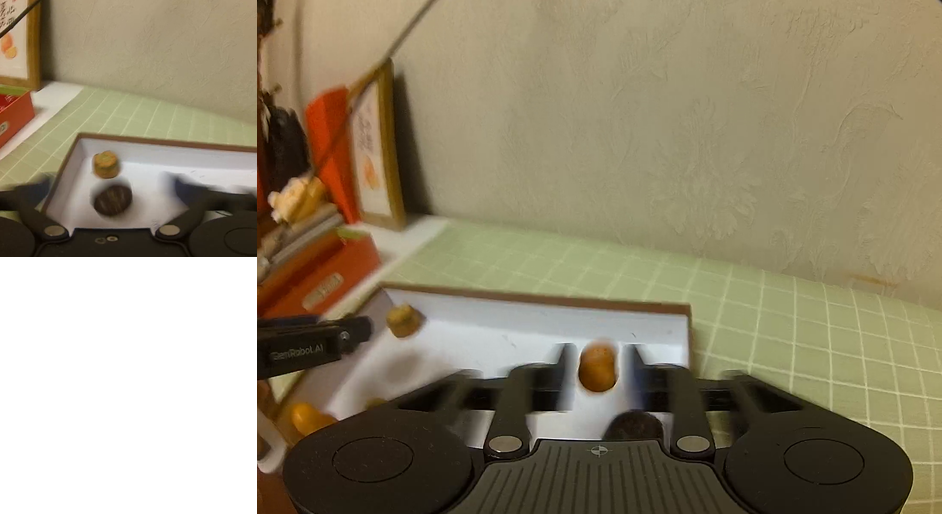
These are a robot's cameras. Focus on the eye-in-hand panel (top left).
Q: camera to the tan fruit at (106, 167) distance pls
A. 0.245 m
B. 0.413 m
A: A
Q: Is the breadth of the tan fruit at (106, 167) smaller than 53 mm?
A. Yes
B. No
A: A
